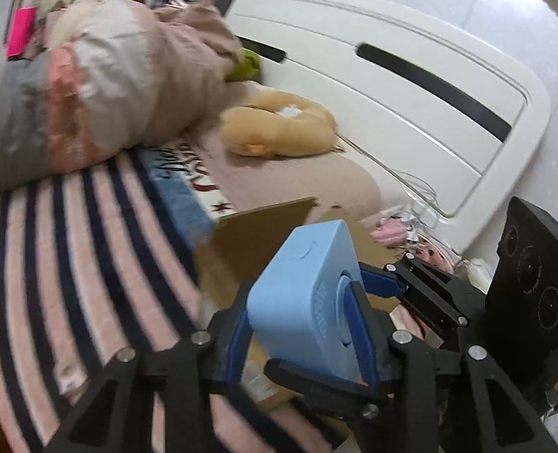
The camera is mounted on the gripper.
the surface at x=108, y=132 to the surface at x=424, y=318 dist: 57.9 centimetres
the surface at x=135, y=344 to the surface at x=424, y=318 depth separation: 12.4 centimetres
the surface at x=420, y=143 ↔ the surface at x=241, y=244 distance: 59.5 centimetres
